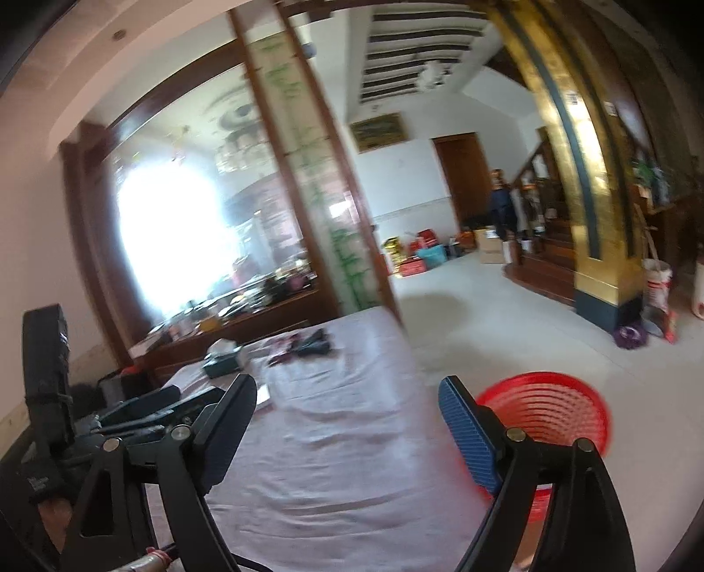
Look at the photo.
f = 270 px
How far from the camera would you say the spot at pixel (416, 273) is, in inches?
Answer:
About 159.5 inches.
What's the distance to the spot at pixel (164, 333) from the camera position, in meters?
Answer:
I'd estimate 1.195 meters.
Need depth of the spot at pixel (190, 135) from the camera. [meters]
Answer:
Roughly 1.061 meters from the viewpoint.
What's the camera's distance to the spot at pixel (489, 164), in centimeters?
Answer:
Estimated at 399.6 centimeters.
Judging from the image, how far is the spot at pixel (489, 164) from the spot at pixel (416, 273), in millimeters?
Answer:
I'd say 2609 millimeters.
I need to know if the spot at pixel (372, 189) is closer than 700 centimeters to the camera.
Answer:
Yes.
